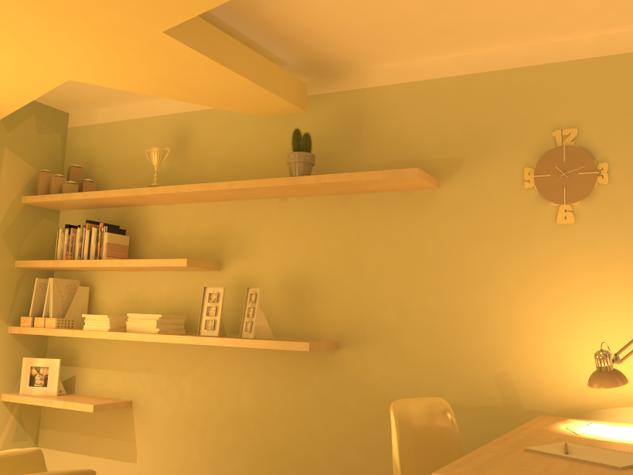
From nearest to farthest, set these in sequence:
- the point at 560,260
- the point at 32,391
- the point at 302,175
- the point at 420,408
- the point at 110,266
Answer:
1. the point at 420,408
2. the point at 560,260
3. the point at 302,175
4. the point at 110,266
5. the point at 32,391

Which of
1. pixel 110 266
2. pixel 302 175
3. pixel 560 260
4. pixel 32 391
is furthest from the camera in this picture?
pixel 32 391

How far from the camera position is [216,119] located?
404 cm

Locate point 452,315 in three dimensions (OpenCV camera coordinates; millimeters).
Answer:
(640, 365, 3214)

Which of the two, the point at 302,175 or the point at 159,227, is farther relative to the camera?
the point at 159,227

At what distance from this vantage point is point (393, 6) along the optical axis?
2.87 meters

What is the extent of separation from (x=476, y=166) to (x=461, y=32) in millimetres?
622

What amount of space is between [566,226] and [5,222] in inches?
127

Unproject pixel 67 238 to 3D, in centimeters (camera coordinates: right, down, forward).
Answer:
(-150, 1, 417)

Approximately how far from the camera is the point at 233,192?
364cm

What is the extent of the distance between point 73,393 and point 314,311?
1.76 meters

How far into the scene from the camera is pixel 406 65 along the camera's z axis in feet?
11.5

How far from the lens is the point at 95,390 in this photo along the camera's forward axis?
4207 millimetres

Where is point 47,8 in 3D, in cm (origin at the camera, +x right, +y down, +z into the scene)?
(-97, -83, 249)

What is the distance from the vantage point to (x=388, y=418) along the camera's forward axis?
10.8ft

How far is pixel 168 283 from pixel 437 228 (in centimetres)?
166

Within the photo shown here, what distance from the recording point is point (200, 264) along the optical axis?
3.72m

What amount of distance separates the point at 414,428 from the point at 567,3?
1823 millimetres

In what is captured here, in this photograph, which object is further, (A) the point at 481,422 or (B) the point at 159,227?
(B) the point at 159,227

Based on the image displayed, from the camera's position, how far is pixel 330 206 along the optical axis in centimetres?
360

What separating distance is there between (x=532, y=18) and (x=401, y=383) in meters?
1.76

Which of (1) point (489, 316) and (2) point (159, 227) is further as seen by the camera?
(2) point (159, 227)

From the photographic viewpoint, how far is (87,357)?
4.27 metres
